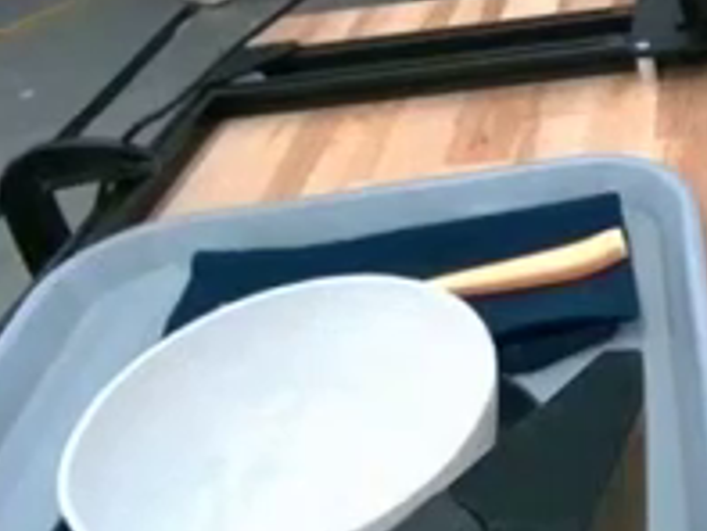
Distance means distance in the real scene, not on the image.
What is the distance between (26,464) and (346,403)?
17.6cm

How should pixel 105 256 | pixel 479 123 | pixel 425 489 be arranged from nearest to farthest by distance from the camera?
pixel 425 489
pixel 105 256
pixel 479 123

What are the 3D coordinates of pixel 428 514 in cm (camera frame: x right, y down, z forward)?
(0.5, 1.5, 7.4)

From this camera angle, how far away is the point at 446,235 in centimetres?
62.5

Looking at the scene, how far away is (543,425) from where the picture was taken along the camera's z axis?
0.087 m

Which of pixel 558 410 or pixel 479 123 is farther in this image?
pixel 479 123

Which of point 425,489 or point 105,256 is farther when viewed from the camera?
point 105,256

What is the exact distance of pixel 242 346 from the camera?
0.472m

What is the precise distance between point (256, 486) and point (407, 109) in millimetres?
394

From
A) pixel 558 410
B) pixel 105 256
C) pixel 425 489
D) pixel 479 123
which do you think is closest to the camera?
pixel 558 410

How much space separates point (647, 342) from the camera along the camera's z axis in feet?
1.694

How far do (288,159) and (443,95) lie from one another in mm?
114

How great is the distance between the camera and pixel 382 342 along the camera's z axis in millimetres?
462

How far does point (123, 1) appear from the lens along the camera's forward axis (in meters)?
4.083

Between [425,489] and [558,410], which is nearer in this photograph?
[558,410]

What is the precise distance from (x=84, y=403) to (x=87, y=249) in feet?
0.379

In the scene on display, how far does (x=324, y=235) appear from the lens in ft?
2.171

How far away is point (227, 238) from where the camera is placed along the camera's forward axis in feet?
2.241

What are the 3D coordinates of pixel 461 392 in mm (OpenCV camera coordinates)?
(40, 46, 428)

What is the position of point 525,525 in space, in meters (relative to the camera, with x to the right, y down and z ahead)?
(0.010, 0.016, 0.071)

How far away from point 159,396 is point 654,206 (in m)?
0.267

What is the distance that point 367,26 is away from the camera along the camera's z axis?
930mm

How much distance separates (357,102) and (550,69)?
5.42 inches
